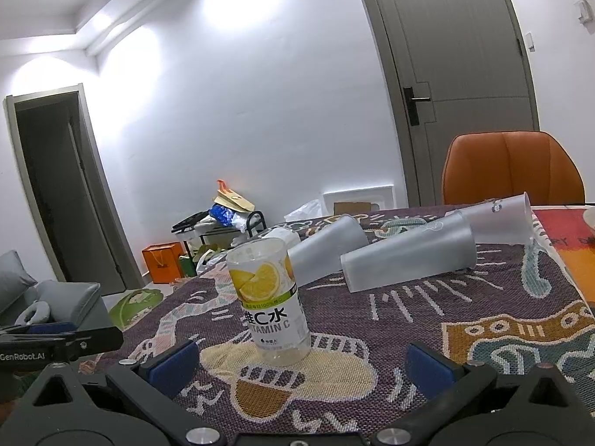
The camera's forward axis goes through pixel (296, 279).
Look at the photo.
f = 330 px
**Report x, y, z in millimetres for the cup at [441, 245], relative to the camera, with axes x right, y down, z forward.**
(188, -27, 404)

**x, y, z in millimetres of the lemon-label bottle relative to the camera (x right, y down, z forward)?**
(-36, -1, 295)

